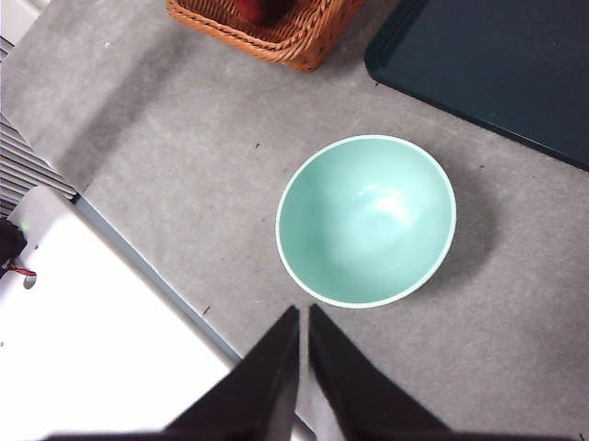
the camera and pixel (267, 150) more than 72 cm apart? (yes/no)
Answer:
no
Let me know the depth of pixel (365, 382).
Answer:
The depth is 7.9 cm.
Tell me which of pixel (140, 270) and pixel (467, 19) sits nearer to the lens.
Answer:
Pixel (467, 19) is nearer.
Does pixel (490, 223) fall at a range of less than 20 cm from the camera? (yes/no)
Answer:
no
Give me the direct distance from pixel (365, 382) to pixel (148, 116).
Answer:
It's about 45.5 cm.
